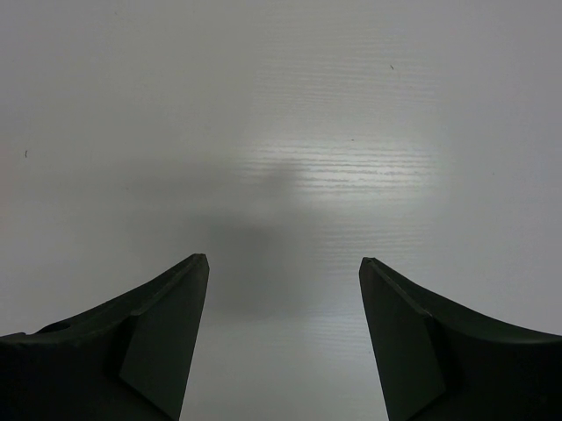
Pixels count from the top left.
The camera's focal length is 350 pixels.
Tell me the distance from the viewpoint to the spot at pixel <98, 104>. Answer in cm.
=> 26.4 centimetres
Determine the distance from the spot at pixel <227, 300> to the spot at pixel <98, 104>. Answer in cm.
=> 18.3 centimetres
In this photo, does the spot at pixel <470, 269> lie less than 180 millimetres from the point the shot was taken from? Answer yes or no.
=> no
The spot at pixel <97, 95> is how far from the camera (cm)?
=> 26.3 centimetres
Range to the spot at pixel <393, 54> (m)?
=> 0.264 metres
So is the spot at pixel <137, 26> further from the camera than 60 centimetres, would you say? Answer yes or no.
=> no
